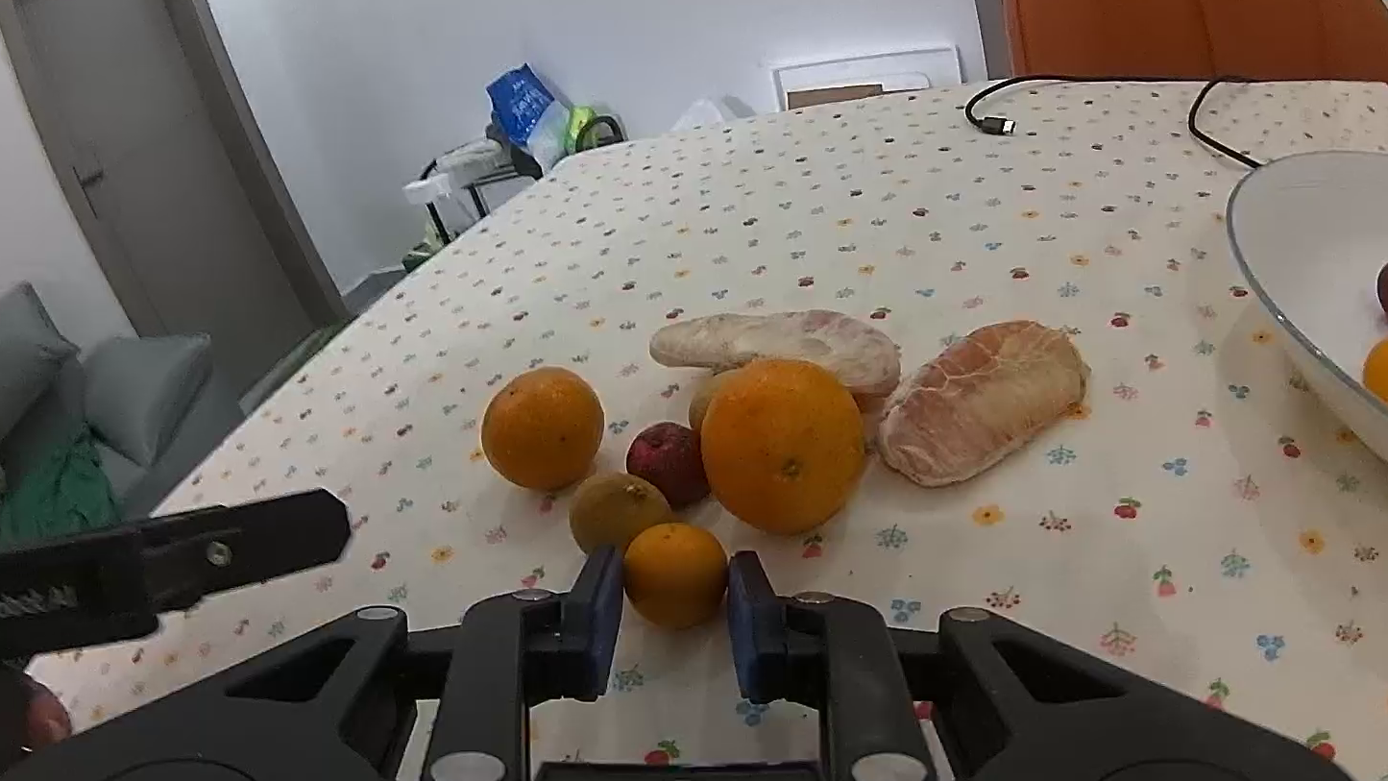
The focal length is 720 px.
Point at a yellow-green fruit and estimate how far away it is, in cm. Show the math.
Position in the image: (614, 511)
Endpoints: (574, 537), (651, 484)
Span in the image = sqrt((651 - 574)^2 + (537 - 484)^2) = 93 px
Physical span ≈ 2.4 cm
Distance = focal length * physical span / span in the image = 720 * 2.4 / 93 = 18.6 cm
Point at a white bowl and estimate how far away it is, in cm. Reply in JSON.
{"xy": [1286, 207], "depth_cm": 18.2}
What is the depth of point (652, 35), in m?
1.707
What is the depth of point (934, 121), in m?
0.421
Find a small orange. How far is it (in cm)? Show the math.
Position in the image: (545, 424)
Endpoints: (517, 484), (568, 371)
Span in the image = sqrt((568 - 517)^2 + (484 - 371)^2) = 124 px
Physical span ≈ 3.9 cm
Distance = focal length * physical span / span in the image = 720 * 3.9 / 124 = 22.6 cm
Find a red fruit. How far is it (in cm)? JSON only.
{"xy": [668, 450], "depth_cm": 19.9}
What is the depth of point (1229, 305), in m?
0.197
